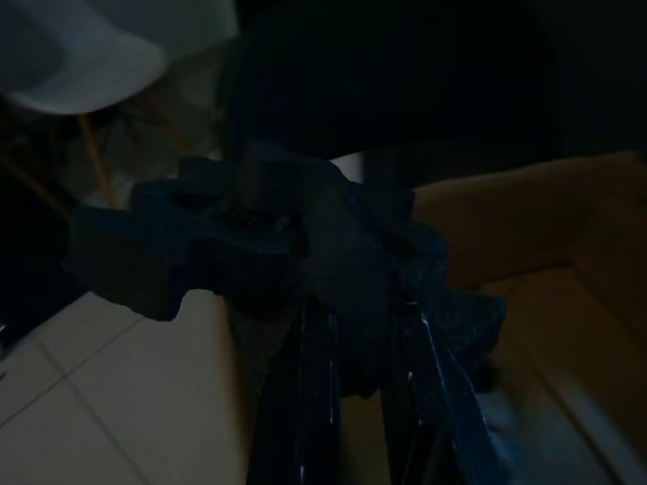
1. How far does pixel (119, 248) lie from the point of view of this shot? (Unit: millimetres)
approximately 97 mm
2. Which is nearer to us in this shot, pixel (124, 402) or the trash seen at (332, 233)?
the trash seen at (332, 233)
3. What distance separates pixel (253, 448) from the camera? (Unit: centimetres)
approximately 6.5 cm
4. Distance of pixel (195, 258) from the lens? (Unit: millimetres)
approximately 108 mm
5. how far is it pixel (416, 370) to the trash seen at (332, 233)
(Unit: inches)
approximately 1.5 in
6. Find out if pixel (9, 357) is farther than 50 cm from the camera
yes
